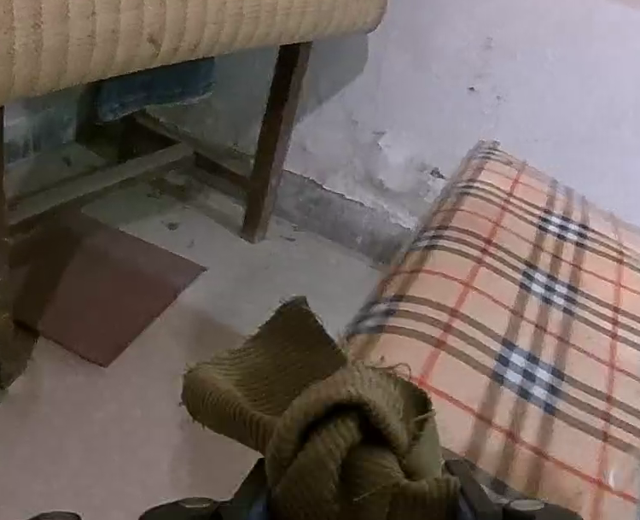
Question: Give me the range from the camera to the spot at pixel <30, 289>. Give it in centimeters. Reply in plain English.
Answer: 89.7 centimetres, roughly.

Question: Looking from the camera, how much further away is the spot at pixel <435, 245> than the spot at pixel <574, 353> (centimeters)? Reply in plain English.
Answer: The spot at pixel <435, 245> sits 6.1 centimetres further back.

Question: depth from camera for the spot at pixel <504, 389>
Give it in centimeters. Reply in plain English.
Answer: Approximately 30.3 centimetres.

